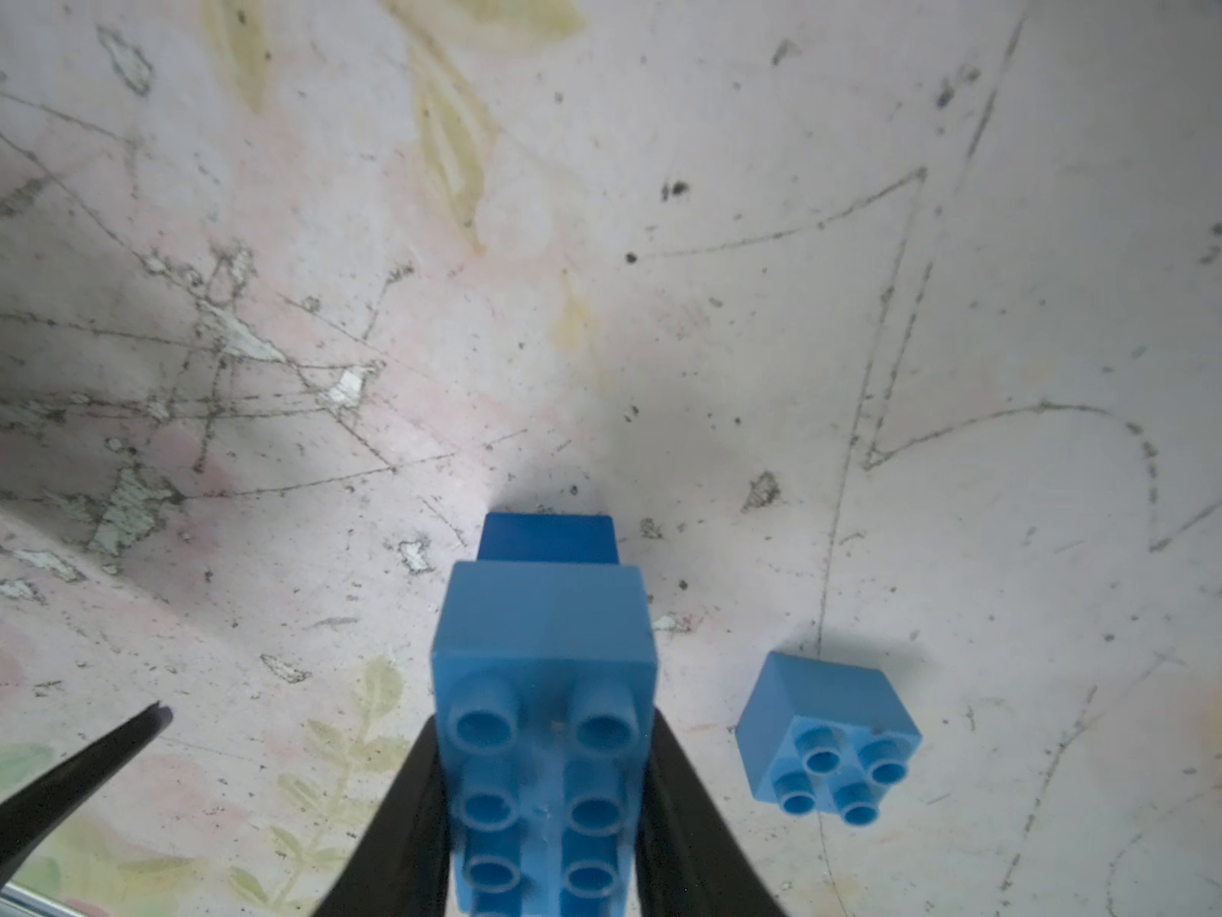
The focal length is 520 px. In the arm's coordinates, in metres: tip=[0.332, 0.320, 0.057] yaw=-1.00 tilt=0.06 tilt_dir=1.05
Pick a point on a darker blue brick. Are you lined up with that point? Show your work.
Darker blue brick: pixel (546, 539)
Spot straight below the gripper: (538, 743)
Error right in the image ~ 0.001 m
Error up in the image ~ 0.020 m
Image right, in the arm's axes = (cos(yaw), sin(yaw)) = (cos(-1.00), sin(-1.00)) = (0.540, -0.841)
Image up, in the arm's axes = (-sin(yaw), cos(yaw)) = (0.841, 0.540)
Move = error right * image right + error up * image up = 0.001 * (0.540, -0.841) + 0.020 * (0.841, 0.540) = (0.017, 0.010) m
Goal = tip + move = (0.332, 0.320) + (0.017, 0.010) = (0.349, 0.330) m
Distance to move = sqrt(0.017**2 + 0.010**2) = 0.01972 m
Lined up (within 0.02 m)? 0.01972 < 0.02, so yes
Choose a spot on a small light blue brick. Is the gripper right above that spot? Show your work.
Small light blue brick: pixel (827, 730)
Spot straight below the gripper: (538, 743)
Error right in the image ~ 0.071 m
Error up in the image ~ -0.025 m (as if seen from straight overhead; perspective puts the point's pixel above the landing spot)
Image right, in the arm's axes = (cos(yaw), sin(yaw)) = (cos(-1.00), sin(-1.00)) = (0.540, -0.841)
Image up, in the arm's axes = (-sin(yaw), cos(yaw)) = (0.841, 0.540)
Move = error right * image right + error up * image up = 0.071 * (0.540, -0.841) + (-0.025) * (0.841, 0.540) = (0.017, -0.073) m
Goal = tip + move = (0.332, 0.320) + (0.017, -0.073) = (0.349, 0.247) m
Distance to move = sqrt(0.017**2 + (-0.073)**2) = 0.075 m
Lined up (within 0.02 m)? 0.075 >= 0.02, so no
